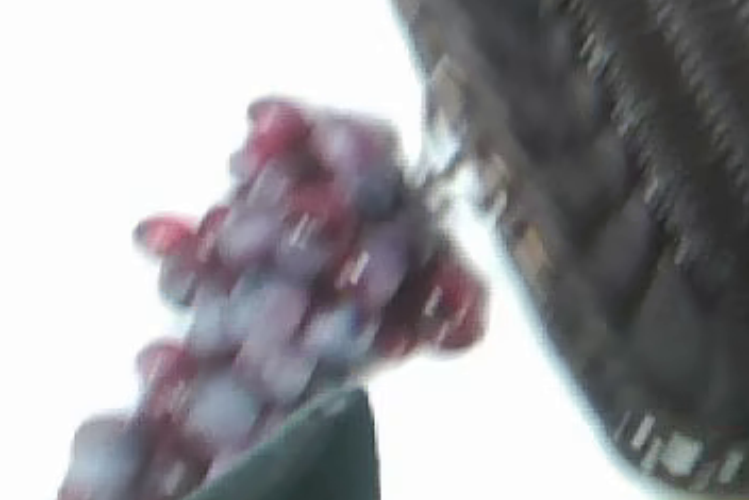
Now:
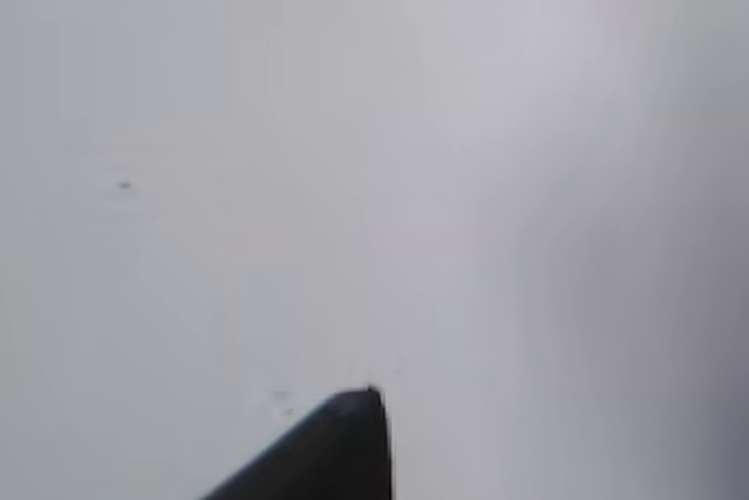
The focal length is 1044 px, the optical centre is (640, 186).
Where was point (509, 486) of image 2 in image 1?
out of view
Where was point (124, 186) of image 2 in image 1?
out of view
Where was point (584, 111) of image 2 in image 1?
out of view
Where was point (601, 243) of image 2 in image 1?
out of view
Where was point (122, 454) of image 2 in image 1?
out of view
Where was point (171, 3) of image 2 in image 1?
out of view
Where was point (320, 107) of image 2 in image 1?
out of view
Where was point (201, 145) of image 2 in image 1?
out of view
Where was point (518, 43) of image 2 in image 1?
out of view
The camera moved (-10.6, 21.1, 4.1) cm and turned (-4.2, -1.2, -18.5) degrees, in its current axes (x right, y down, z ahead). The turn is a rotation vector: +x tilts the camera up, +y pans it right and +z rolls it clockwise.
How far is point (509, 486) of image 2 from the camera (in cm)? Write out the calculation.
Match in image 1: out of view, so can't triangulate
Depth ≈ 30.2 cm
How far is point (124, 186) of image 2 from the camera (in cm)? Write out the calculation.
Match in image 1: out of view, so can't triangulate
Depth ≈ 29.3 cm
